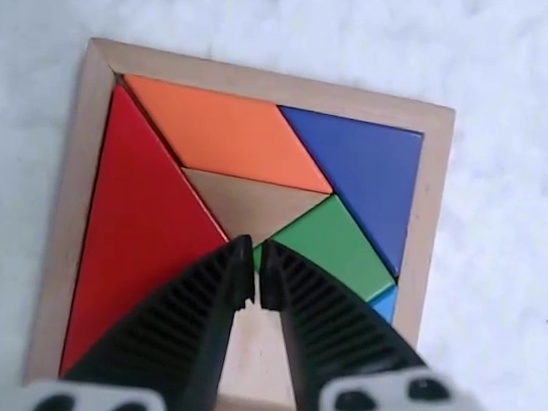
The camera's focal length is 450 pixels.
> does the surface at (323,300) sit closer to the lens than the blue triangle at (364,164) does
yep
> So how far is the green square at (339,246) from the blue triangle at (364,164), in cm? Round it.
roughly 3cm
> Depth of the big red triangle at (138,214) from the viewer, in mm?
Somewhere near 143mm.
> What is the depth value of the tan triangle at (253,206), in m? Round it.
Looks like 0.14m.
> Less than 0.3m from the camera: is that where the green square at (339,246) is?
yep
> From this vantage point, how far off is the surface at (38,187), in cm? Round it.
It's roughly 15cm from the lens.
